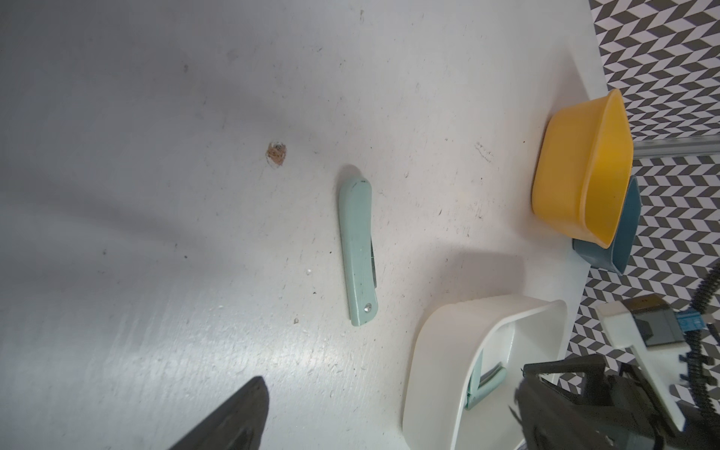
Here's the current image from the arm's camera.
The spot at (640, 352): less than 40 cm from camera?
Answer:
Yes.
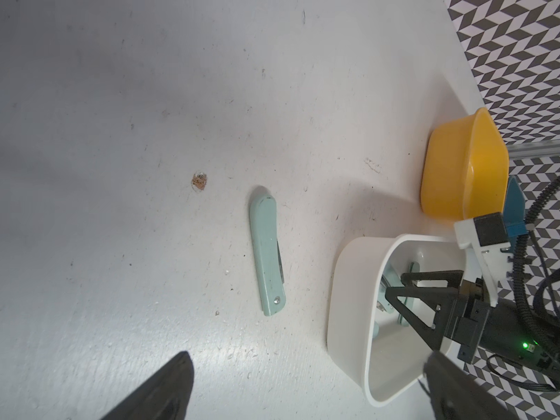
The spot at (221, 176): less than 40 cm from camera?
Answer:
Yes.
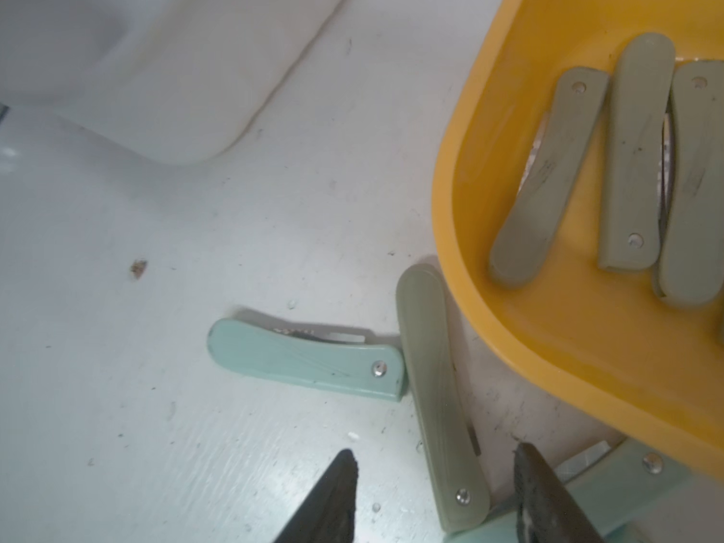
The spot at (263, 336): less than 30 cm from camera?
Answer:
Yes.
